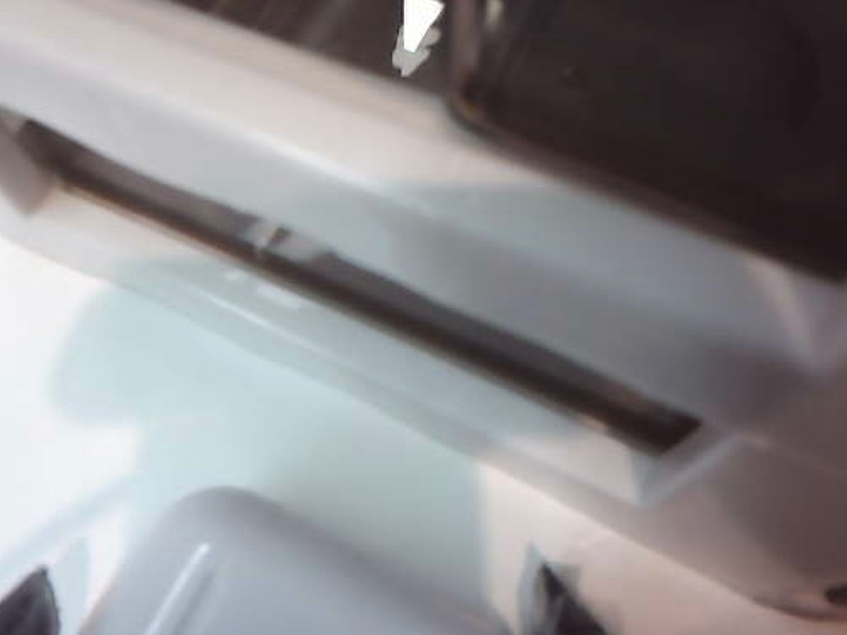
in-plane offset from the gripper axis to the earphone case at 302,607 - right by 0.0 in, then down by 0.4 in
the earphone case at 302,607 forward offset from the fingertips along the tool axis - 0.3 in
